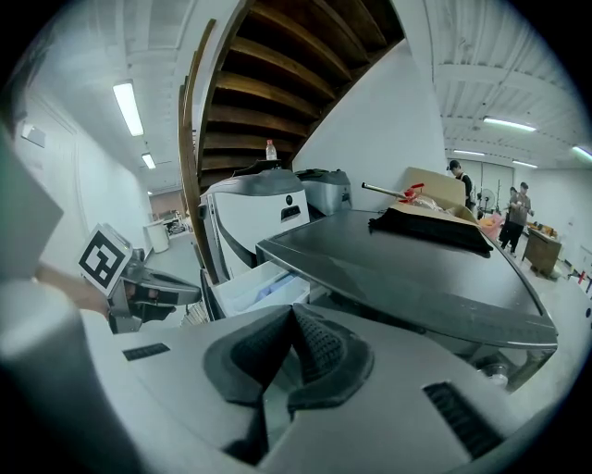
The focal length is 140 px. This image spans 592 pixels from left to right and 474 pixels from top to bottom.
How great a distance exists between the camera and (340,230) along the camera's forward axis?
0.398 metres

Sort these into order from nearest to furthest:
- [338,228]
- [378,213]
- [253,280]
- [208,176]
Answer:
[253,280]
[338,228]
[378,213]
[208,176]

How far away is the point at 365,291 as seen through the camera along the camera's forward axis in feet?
0.527

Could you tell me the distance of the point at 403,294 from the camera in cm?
14.1

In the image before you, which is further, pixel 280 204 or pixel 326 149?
pixel 326 149

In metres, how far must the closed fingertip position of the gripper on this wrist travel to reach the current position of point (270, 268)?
0.235

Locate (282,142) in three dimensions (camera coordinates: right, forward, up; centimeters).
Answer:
(-15.9, 153.8, 115.2)

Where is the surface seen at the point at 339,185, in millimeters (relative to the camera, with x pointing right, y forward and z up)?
(378, 1123, 423)

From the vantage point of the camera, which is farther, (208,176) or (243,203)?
(208,176)

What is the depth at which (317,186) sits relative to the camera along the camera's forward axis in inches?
44.12

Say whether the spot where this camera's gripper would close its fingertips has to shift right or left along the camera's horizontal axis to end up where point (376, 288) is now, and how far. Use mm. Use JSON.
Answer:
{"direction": "right", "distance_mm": 112}

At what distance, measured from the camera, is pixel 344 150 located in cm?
134.1

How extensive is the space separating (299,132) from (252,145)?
555 millimetres

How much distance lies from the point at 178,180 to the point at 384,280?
7274 mm

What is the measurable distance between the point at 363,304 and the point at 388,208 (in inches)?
19.94

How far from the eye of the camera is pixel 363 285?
0.562 ft

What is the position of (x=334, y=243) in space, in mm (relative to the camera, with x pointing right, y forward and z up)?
(88, 311, -19)

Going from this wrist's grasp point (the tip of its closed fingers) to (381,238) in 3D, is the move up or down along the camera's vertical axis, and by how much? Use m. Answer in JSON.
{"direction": "up", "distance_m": 0.046}

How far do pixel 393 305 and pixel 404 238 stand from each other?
23.9 centimetres

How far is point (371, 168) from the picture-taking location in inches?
49.12

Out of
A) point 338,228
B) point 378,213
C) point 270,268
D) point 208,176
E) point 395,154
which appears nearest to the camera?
point 270,268

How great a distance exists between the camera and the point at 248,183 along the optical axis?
58.8 centimetres

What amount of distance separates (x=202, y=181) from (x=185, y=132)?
552 mm

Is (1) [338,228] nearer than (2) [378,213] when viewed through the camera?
Yes

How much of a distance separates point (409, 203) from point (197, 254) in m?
2.235

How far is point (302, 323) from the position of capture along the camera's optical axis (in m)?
0.091

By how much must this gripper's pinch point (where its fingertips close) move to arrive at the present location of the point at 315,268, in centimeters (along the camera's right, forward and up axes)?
(4.1, 11.9, -0.1)
